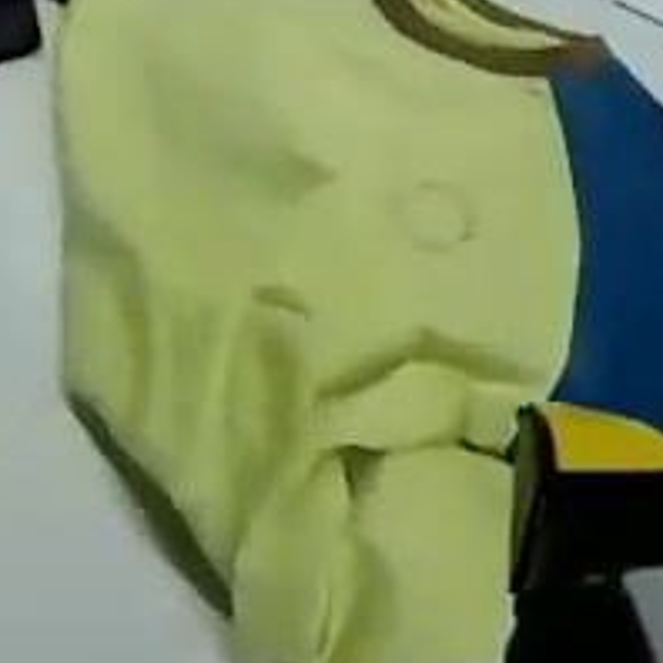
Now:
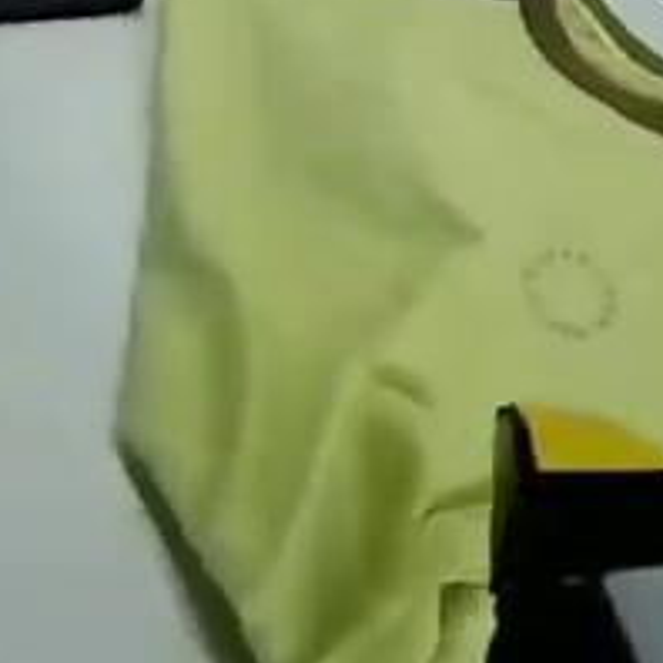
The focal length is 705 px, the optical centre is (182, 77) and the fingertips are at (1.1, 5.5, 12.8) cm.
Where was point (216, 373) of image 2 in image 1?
[129, 319]
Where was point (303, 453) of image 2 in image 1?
[204, 362]
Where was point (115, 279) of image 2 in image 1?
[43, 273]
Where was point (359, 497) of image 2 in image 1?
[261, 395]
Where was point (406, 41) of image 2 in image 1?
[271, 36]
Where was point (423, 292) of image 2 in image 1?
[297, 231]
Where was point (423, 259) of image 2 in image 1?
[300, 208]
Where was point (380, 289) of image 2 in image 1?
[261, 236]
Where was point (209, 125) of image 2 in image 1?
[105, 134]
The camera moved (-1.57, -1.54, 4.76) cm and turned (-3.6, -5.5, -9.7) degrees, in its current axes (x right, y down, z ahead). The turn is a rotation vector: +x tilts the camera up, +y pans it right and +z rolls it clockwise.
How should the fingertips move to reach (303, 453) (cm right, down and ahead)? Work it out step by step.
Same point in image 1: (204, 362)
Lens distortion: too large to triangulate
Depth by eye ≈ 14.2 cm
Right of the camera ≈ 2.7 cm
Down from the camera ≈ 8.5 cm
From the fingertips = (right, down, depth) − fingertips = (2.7, 8.5, 14.2) − (1.1, 5.5, 12.8) = (1.6, 3.0, 1.4) cm
Would closing now pinch that exact spot? no
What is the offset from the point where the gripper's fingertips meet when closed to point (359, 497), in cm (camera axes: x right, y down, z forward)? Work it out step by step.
Same point in image 1: (261, 395)
Lens distortion: too large to triangulate
Depth by eye ≈ 13.5 cm
Right of the camera ≈ 4.0 cm
Down from the camera ≈ 9.5 cm
From the fingertips = (right, down, depth) − fingertips = (4.0, 9.5, 13.5) − (1.1, 5.5, 12.8) = (2.9, 4.0, 0.7) cm
Would closing now pinch that exact spot? no
